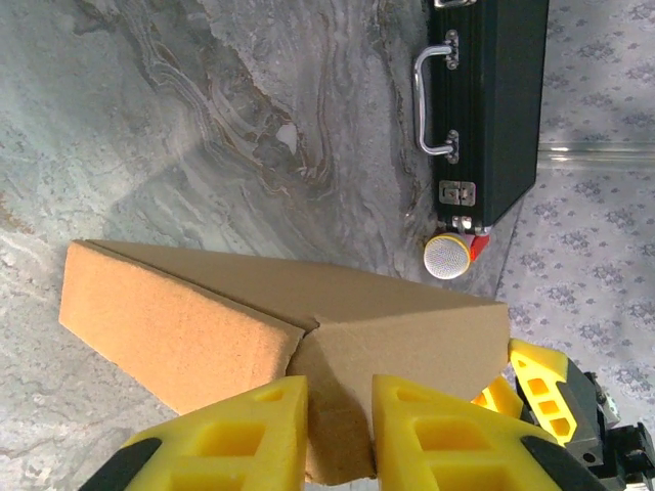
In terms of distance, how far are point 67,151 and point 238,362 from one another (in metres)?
0.136

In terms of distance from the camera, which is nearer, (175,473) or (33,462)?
(175,473)

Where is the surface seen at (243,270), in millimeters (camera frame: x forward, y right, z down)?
(183, -41, 11)

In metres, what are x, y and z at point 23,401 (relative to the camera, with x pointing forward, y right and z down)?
(0.179, -0.139, 0.070)

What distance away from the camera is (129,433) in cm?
22.1

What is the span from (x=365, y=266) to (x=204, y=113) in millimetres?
210

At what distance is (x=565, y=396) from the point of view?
233 millimetres

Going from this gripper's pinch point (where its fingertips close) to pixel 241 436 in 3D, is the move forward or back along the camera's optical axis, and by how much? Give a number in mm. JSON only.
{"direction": "back", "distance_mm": 22}

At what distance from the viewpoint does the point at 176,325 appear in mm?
129

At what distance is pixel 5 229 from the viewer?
0.164m

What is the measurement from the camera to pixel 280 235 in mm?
289

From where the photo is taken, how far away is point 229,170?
0.246m

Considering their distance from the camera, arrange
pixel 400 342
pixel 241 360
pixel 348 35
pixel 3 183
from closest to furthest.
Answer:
pixel 241 360
pixel 400 342
pixel 3 183
pixel 348 35

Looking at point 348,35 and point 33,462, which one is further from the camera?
point 348,35

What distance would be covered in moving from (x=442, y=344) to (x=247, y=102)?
182 millimetres

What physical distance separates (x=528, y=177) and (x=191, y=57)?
472 millimetres

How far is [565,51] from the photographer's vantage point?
640 mm

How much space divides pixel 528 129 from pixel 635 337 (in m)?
0.434

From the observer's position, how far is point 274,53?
258mm

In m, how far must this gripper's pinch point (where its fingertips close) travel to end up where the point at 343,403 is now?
0.009

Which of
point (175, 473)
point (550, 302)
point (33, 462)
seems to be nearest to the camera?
point (175, 473)

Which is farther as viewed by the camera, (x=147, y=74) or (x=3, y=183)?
(x=147, y=74)

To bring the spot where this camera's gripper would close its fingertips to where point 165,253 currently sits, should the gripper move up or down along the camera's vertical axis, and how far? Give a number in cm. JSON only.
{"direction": "up", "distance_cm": 3.2}

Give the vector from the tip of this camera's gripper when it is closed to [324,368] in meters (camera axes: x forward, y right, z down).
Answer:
(0.007, -0.003, -0.004)

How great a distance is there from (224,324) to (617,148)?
92.1 centimetres

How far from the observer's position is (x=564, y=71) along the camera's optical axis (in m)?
0.674

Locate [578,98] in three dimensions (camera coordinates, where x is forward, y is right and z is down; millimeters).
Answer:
(717, 444, -266)
